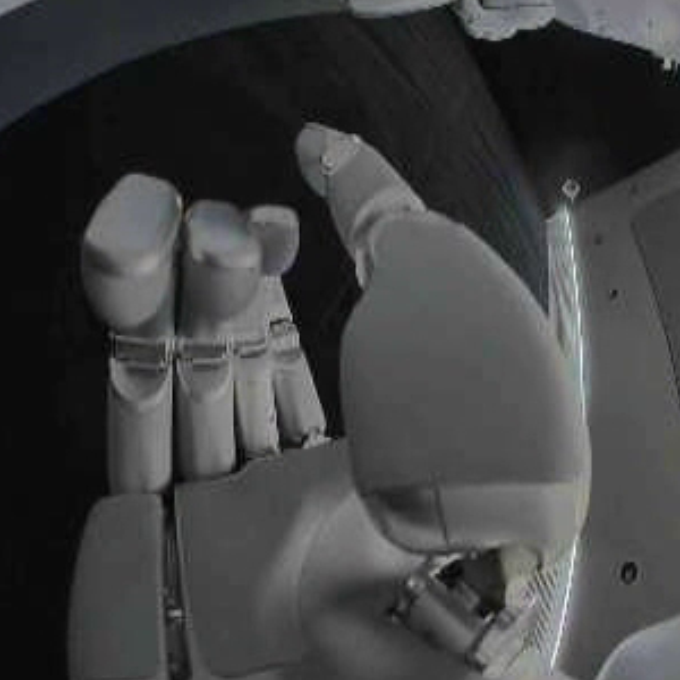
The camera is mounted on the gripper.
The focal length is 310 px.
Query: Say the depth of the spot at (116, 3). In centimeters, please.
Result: It's about 14.2 centimeters away.
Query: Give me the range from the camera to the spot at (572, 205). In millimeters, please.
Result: Maybe 2063 millimeters.
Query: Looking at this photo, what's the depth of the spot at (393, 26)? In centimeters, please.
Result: The camera is 111.3 centimeters from the spot at (393, 26).
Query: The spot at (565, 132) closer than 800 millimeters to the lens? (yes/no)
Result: No
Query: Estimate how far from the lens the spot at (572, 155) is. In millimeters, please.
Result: The spot at (572, 155) sits about 1860 millimeters away.
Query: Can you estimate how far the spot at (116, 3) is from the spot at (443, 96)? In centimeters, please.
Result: That's roughly 159.7 centimeters.
